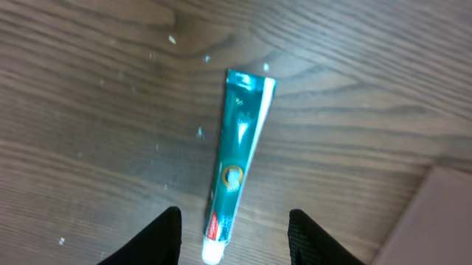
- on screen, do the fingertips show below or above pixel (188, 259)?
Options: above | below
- above
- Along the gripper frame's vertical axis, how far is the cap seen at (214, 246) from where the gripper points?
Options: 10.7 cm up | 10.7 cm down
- 10.7 cm down
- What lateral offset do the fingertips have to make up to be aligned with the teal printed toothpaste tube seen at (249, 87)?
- 0.9 cm to the right
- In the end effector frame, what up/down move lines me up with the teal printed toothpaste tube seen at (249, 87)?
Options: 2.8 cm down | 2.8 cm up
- 2.8 cm up
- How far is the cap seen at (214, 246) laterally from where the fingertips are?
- 1.9 cm to the left
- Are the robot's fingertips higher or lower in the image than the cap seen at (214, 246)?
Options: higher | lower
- higher
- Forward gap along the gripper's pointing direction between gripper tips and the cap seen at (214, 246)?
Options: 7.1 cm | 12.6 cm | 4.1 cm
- 7.1 cm
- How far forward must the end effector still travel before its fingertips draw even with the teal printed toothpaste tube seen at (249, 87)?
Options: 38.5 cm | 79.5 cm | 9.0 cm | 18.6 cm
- 9.0 cm
